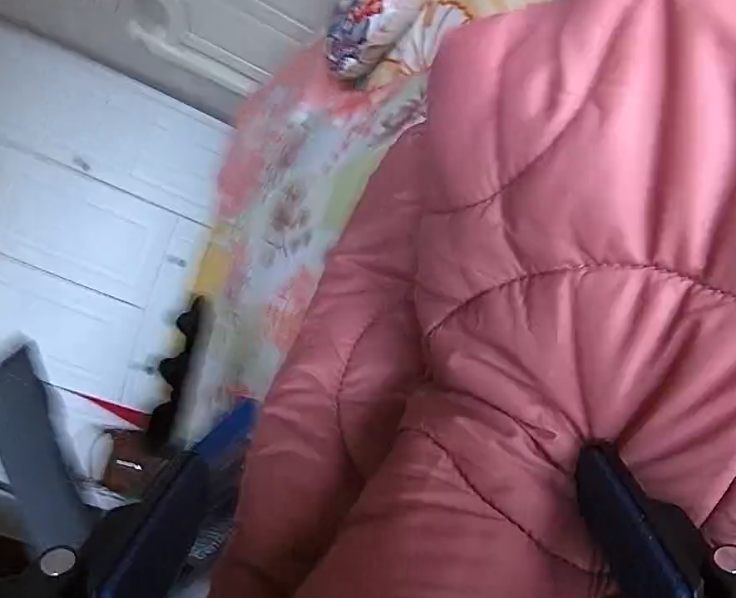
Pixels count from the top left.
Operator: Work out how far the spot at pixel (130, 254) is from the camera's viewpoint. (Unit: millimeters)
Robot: Roughly 1931 mm.
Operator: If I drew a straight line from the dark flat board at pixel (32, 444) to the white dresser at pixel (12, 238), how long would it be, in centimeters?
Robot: Roughly 195.7 cm.
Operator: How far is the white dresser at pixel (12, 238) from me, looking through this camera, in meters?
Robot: Roughly 1.632 m.
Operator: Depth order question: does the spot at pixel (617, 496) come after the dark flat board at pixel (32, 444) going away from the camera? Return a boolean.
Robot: False
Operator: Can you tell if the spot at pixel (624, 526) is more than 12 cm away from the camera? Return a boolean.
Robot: False
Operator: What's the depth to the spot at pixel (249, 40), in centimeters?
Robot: Roughly 143.5 cm.
